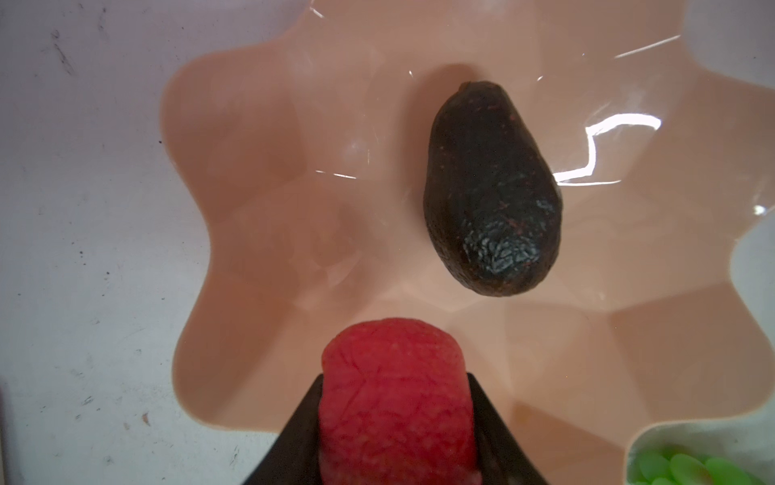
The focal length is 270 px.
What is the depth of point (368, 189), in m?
0.149
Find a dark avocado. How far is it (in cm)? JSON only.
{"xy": [491, 201], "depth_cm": 11.7}
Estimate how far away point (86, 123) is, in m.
0.155
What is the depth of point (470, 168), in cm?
11.7
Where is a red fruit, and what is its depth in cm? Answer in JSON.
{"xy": [396, 406], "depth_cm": 7.3}
